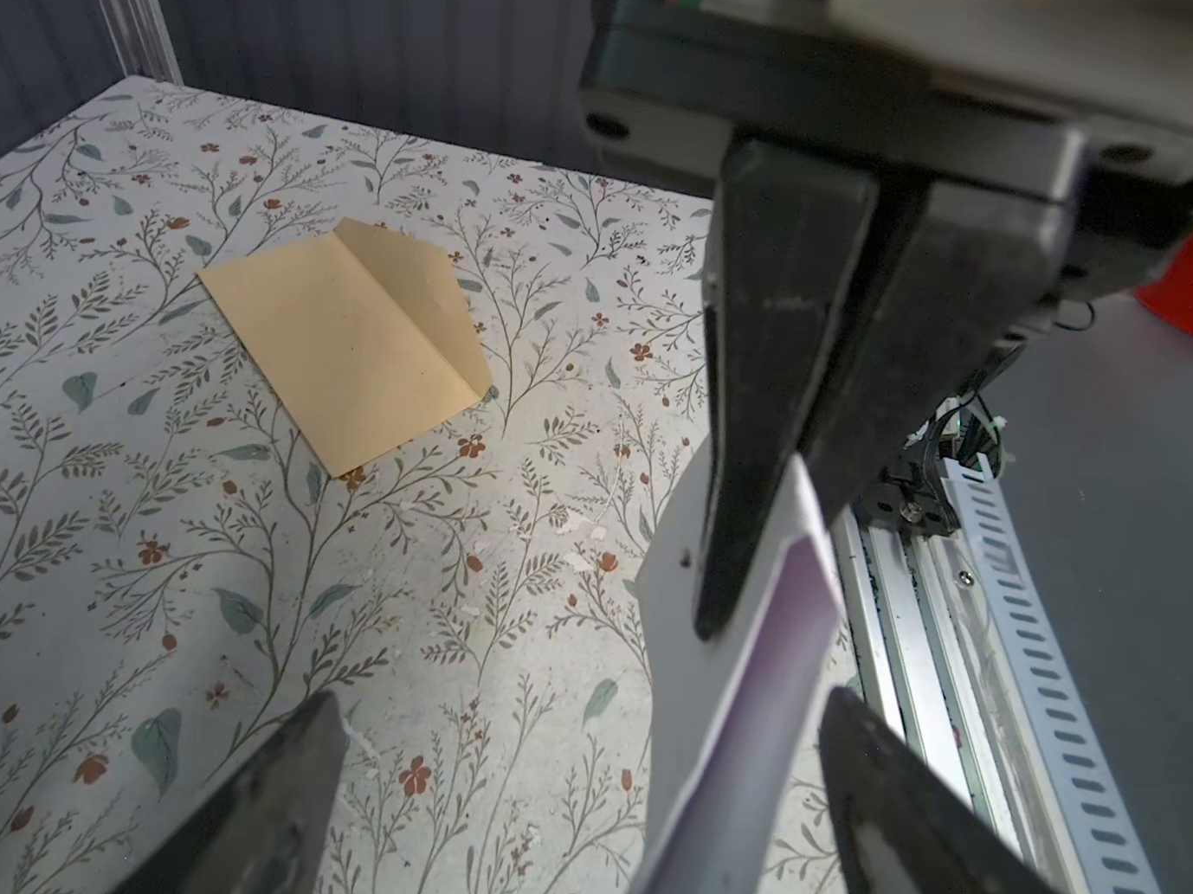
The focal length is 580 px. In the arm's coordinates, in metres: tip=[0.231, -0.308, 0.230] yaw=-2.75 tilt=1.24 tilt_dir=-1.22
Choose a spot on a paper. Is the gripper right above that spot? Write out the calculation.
Paper: pixel (345, 308)
Going straight down, the gripper lands at: (518, 893)
Offset right in the image ~ -0.155 m
Offset up in the image ~ 0.332 m
Image right, in the arm's axes = (cos(yaw), sin(yaw)) = (cos(-2.75), sin(-2.75)) = (-0.924, -0.382)
Image up, in the arm's axes = (-sin(yaw), cos(yaw)) = (0.382, -0.924)
Move = offset right * image right + offset up * image up = -0.155 * (-0.924, -0.382) + 0.332 * (0.382, -0.924) = (0.270, -0.248) m
New position = tip + move = (0.231, -0.308) + (0.270, -0.248) = (0.501, -0.556) m
Length of the move = sqrt(0.270**2 + (-0.248)**2) = 0.367 m
Lined up (within 0.02 m)? 0.367 >= 0.02, so no
